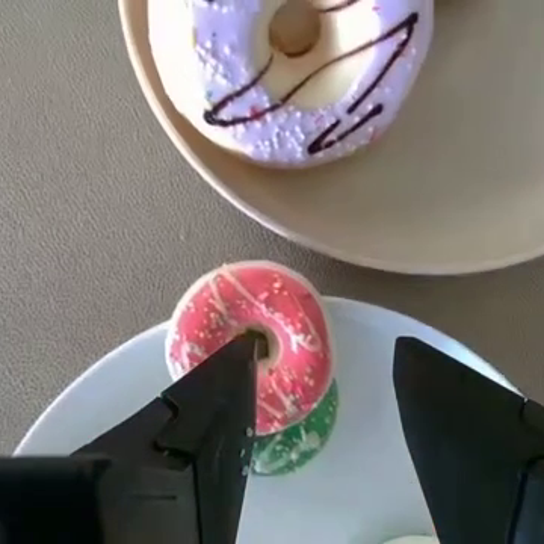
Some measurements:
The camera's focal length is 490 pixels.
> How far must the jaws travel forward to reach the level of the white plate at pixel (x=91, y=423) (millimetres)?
34
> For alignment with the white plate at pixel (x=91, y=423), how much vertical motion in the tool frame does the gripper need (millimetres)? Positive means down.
42
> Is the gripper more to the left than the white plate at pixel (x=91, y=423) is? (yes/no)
No.
